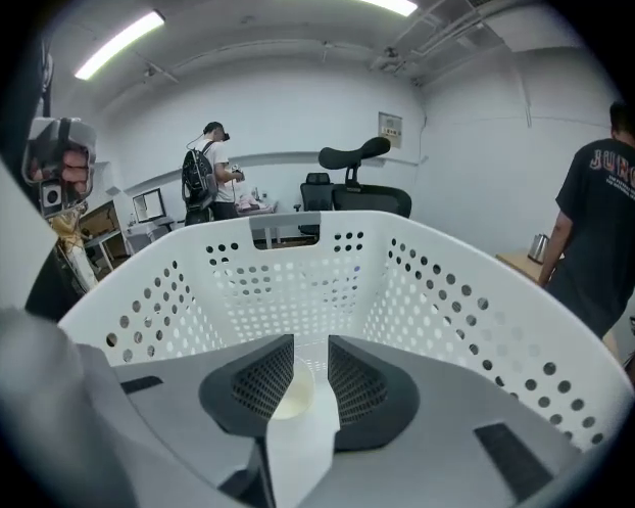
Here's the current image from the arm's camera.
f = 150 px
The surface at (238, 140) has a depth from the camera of 1.89m.
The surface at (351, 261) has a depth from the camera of 0.20m.
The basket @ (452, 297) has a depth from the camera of 0.10m.
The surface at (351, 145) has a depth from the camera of 2.15m.
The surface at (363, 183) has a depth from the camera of 2.49m.
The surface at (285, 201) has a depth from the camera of 2.46m.
